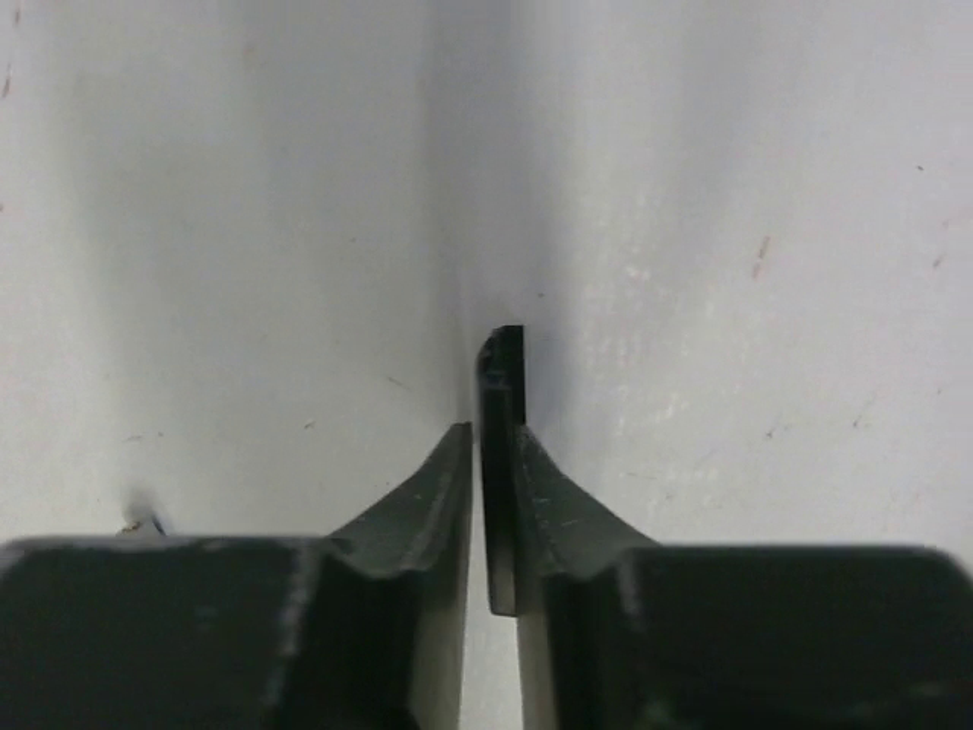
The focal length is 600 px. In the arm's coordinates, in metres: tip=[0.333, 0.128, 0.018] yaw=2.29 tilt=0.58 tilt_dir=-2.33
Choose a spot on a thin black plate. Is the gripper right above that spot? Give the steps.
Thin black plate: at (503, 373)
Going straight down, the gripper lands at: (488, 436)
Error right in the picture ≈ 0.004 m
Error up in the picture ≈ 0.019 m
Picture right, in the arm's axes = (cos(yaw), sin(yaw)) = (cos(2.29), sin(2.29)) = (-0.659, 0.752)
Picture up, in the arm's axes = (-sin(yaw), cos(yaw)) = (-0.752, -0.659)
Move = error right × picture right + error up × picture up = 0.004 × (-0.659, 0.752) + 0.019 × (-0.752, -0.659) = (-0.017, -0.010) m
Goal = tip + move = (0.333, 0.128) + (-0.017, -0.010) = (0.316, 0.118) m
Length of the move = √((-0.017)² + (-0.010)²) = 0.01972 m
Lined up (within 0.02 m)? 0.01972 < 0.02, so yes
